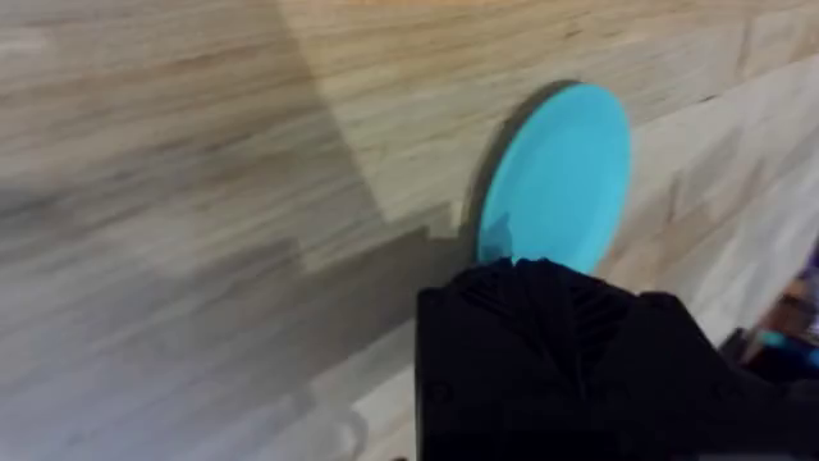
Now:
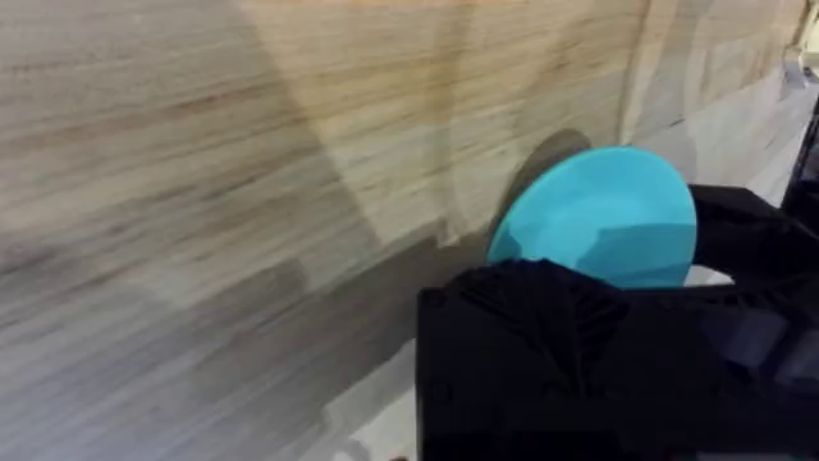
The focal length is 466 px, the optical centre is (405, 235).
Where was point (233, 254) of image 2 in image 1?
[232, 205]
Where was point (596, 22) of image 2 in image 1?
out of view
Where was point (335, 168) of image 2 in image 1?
[334, 127]
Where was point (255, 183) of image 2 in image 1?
[252, 139]
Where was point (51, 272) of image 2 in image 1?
[65, 210]
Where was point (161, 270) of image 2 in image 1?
[165, 216]
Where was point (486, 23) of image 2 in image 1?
out of view
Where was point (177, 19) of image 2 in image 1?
out of view
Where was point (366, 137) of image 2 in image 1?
[363, 100]
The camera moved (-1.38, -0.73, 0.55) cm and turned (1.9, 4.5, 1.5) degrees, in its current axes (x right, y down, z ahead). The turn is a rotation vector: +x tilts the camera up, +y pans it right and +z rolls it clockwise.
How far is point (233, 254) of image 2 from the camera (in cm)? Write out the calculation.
Match in image 1: (232, 205)
Lens distortion: small
Corrected for the turn = (232, 205) rotated by (-1.9, -4.5, -1.5) degrees = (189, 225)
Shift in x = 189 - 233 = -44 px
Pixels from centre = 189 - 405 = -216 px
Depth = (focal length * move right - pixels from centre * move ahead) / shift = (466 * (-1.38) - (-216) * 0.55) / (-44) = (-643.08 - (-118.8)) / (-44) = -524.28 / (-44) = 11.9 cm
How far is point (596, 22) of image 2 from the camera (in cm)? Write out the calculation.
Match in image 1: out of view, so can't triangulate
Estimated depth ≈ 20.8 cm
